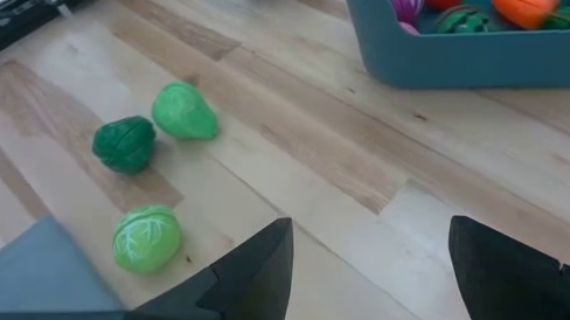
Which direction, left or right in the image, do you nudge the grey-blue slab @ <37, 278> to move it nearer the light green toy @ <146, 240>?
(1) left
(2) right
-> (2) right
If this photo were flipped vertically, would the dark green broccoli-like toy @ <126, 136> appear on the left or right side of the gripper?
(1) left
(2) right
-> (1) left
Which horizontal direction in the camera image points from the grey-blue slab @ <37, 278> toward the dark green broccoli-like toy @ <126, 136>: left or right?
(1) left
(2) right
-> (2) right
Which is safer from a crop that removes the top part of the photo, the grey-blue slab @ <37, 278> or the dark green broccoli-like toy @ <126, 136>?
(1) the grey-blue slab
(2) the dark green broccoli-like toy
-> (1) the grey-blue slab
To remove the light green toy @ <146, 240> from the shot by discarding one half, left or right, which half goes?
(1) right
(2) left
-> (2) left
